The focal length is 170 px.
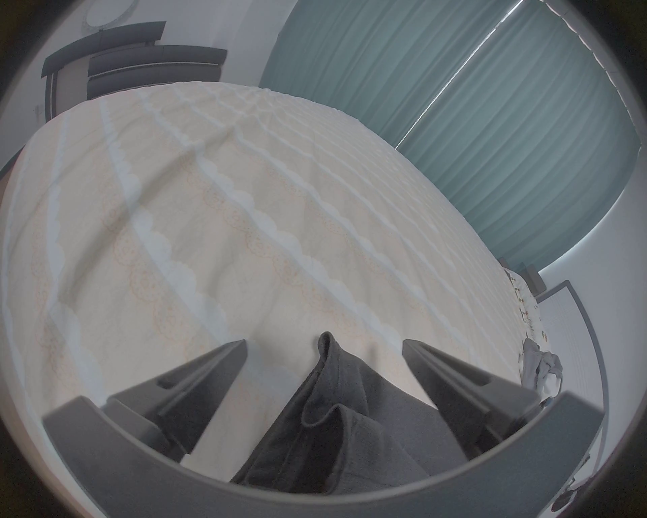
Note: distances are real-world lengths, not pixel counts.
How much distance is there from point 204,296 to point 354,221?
0.172 m

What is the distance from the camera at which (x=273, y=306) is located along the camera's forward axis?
107mm

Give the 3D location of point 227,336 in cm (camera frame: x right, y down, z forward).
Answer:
(-5.3, 4.3, 8.5)

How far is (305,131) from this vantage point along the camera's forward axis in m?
0.321

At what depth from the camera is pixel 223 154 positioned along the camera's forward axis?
16.0cm

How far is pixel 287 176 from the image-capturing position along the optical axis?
0.628 feet

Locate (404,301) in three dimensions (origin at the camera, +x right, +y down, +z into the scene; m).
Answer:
(0.087, 0.045, 0.172)

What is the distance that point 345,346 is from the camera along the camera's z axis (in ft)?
0.377

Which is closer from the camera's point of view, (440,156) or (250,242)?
(250,242)

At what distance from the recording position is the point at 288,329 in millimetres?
104

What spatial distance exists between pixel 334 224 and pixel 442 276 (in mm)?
207

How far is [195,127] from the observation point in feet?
0.546

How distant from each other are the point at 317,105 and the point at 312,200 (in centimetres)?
77.9

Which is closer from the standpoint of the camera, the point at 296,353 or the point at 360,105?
the point at 296,353

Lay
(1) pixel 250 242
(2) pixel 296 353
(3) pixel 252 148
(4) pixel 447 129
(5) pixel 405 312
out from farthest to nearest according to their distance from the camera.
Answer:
(4) pixel 447 129 → (3) pixel 252 148 → (5) pixel 405 312 → (1) pixel 250 242 → (2) pixel 296 353

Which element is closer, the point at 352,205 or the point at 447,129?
the point at 352,205

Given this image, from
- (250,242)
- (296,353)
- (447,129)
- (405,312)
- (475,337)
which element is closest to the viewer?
(296,353)

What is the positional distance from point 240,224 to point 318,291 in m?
0.079

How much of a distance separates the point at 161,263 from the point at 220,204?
0.218ft

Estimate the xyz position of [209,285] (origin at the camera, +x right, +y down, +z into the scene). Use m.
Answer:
(-0.069, 0.016, 0.093)

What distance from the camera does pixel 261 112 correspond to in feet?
0.932

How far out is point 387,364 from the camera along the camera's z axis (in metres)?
0.121

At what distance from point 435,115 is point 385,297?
150.0 cm
